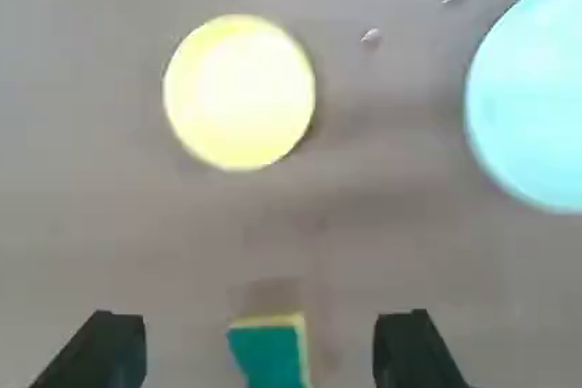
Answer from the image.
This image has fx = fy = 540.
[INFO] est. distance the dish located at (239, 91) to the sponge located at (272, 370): 10.1 in
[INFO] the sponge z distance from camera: 19.4 in
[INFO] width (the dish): 4.8 in
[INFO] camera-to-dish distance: 18.1 in
